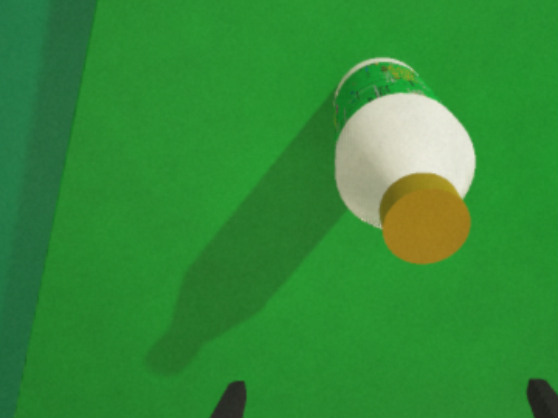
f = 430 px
Which sits in front relative to the camera, the surface at column 13, row 342 or the bottle seen at column 402, row 160?

The bottle seen at column 402, row 160

Please tell me the depth of the surface at column 298, row 325 as seen from the camera.

37.5 centimeters

The surface at column 371, row 358 — depth?

38.6 centimeters

